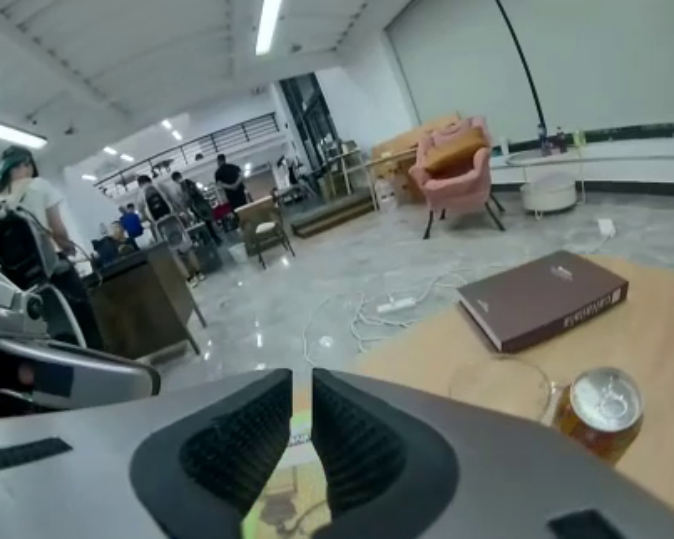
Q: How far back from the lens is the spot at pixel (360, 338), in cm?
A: Somewhere near 123.8 centimetres.
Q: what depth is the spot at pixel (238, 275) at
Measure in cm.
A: Close to 308.0 centimetres.
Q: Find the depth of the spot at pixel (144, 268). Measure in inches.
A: Approximately 50.7 inches.
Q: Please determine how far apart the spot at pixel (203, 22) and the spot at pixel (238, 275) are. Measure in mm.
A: 3151 millimetres or so.
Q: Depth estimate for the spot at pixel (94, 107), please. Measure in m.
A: 1.948 metres from the camera.
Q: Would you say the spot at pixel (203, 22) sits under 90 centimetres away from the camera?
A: no
